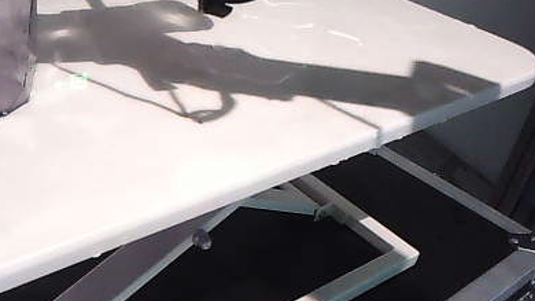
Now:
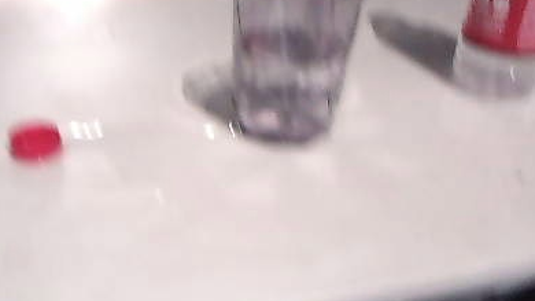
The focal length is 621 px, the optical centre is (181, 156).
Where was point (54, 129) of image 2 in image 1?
out of view
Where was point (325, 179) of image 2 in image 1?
[24, 148]
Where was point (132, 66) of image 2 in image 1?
out of view
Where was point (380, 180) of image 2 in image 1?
[77, 143]
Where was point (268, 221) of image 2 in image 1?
out of view
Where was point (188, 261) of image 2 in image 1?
out of view
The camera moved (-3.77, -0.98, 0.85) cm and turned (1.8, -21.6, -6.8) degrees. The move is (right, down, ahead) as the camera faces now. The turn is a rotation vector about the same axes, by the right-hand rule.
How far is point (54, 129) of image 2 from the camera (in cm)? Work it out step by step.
In image 1: out of view, so can't triangulate
Depth by eye ≈ 42.4 cm
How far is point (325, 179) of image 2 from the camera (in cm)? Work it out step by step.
In image 1: (24, 148)
Lens distortion: small
Corrected for the turn = (24, 148) rotated by (-1.8, 21.6, 6.8) degrees = (262, 163)
Parallax in x = 262 - 325 = -63 px
Pixels from centre = 262 - 181 = 81 px
Depth = (focal length · move right - pixels from centre · move ahead) / parallax = (621 · (-3.77) - 81 · 0.85) / (-63) = (-2341.17 - 68.85) / (-63) = -2410.02 / (-63) = 38.3 cm
